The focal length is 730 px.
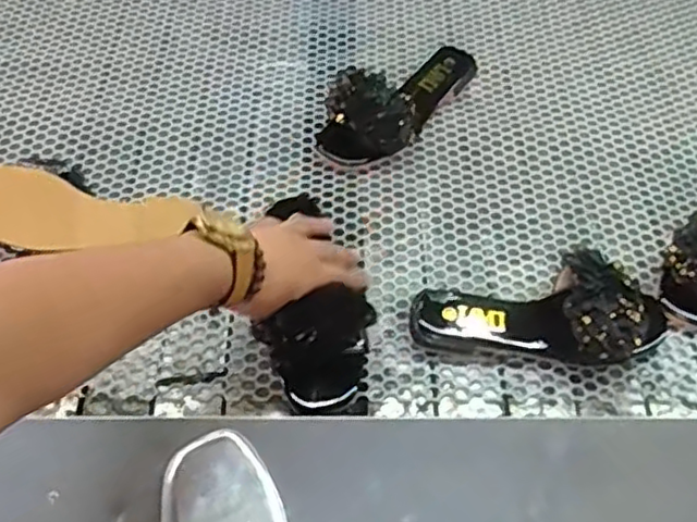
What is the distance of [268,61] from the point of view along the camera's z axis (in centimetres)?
95.9

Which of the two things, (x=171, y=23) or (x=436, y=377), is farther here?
(x=171, y=23)

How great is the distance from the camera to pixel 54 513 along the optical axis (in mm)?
591

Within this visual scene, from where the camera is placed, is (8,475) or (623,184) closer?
(8,475)

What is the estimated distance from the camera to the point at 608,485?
0.596 meters

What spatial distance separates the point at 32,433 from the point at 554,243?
546mm

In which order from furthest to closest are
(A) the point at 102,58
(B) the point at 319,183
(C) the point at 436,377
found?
(A) the point at 102,58, (B) the point at 319,183, (C) the point at 436,377

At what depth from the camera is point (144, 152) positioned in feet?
2.830

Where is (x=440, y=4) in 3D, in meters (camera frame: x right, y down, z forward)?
(0.131, -0.365, 1.041)

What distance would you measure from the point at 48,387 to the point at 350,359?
299 mm

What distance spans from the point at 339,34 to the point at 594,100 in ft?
1.143

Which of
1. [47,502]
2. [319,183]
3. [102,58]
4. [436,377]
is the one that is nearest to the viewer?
[47,502]

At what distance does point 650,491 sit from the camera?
595 millimetres

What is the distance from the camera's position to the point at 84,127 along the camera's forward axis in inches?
34.78

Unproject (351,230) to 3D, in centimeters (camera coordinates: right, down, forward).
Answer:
(0.3, -3.4, 80.1)

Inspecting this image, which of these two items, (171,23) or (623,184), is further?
(171,23)

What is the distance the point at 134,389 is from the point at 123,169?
0.944 feet

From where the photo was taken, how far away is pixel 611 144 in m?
0.891

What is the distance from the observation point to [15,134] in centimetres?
88.2

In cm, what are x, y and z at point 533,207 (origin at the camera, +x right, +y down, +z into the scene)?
(20.8, -6.1, 82.5)

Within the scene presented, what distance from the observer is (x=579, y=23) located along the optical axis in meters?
1.021

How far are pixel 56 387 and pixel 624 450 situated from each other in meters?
0.444

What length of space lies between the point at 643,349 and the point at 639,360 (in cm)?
1.3
